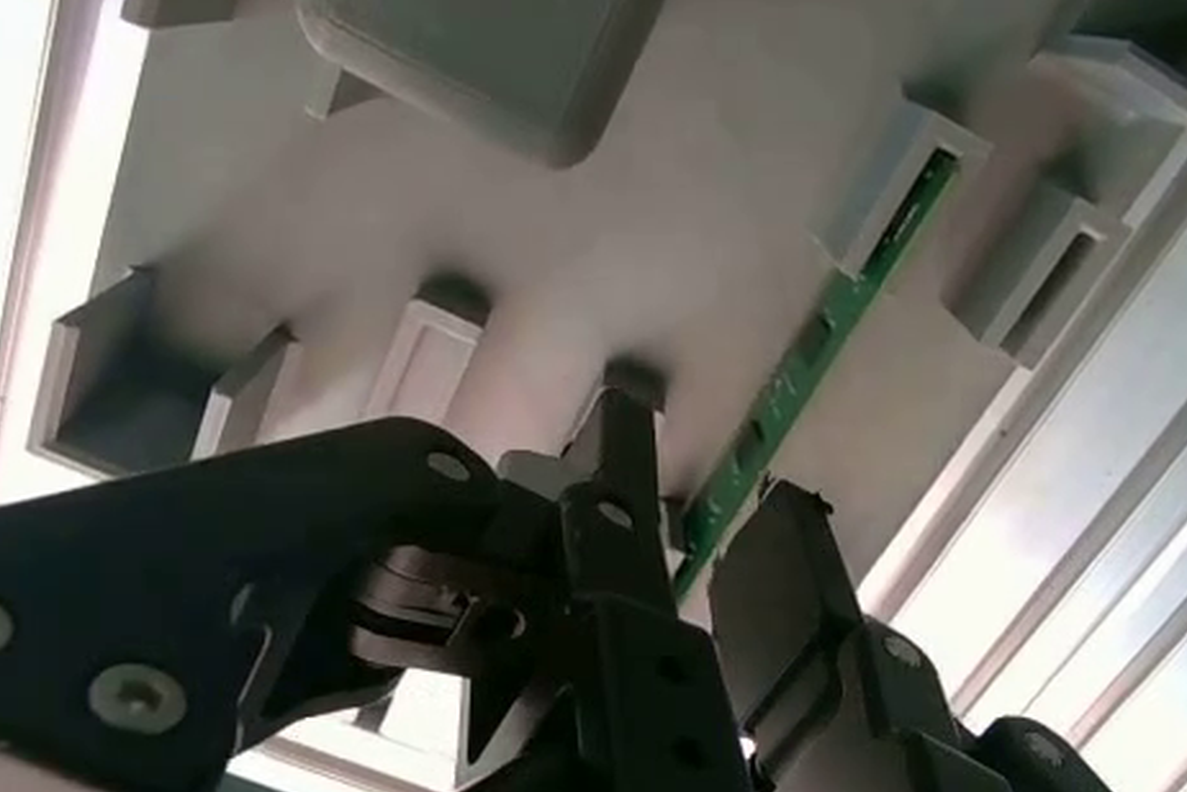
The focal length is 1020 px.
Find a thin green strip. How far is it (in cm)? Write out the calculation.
Location: (849, 297)
Endpoints: (687, 552), (940, 153)
Size in pixels = sqrt((940 - 687)**2 + (552 - 153)**2) = 472 px
Real size ~ 10.8 cm
Depth = focal length * real size / size in pixels = 1020 * 10.8 / 472 = 23.3 cm
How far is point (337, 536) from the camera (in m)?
0.10
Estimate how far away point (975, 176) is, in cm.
22.4
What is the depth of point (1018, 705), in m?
0.31
